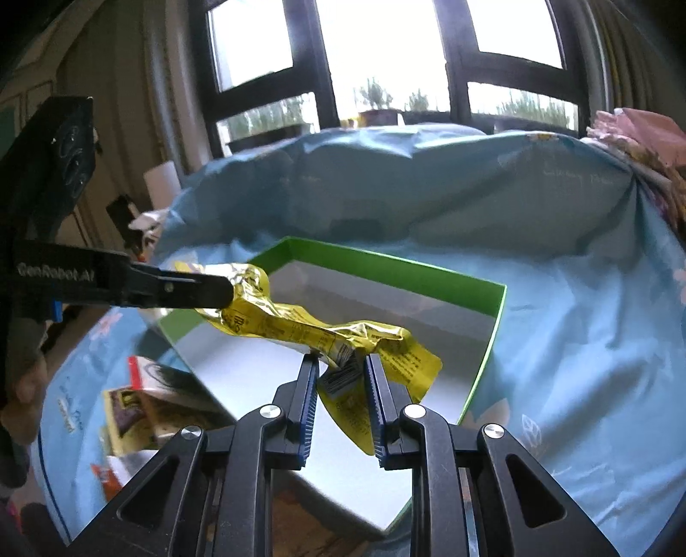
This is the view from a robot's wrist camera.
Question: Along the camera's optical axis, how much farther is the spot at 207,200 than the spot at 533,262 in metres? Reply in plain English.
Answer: It's 0.301 metres deeper.

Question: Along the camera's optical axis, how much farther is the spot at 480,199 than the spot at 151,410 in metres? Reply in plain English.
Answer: It's 0.212 metres deeper.

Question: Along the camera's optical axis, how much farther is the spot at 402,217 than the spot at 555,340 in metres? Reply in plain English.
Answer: It's 0.243 metres deeper.

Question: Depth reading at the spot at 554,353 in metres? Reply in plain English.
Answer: Roughly 0.187 metres from the viewpoint.

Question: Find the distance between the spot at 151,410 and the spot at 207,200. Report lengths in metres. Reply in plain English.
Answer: It's about 0.598 metres.

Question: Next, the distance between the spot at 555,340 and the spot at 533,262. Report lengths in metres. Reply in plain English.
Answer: Approximately 0.165 metres.

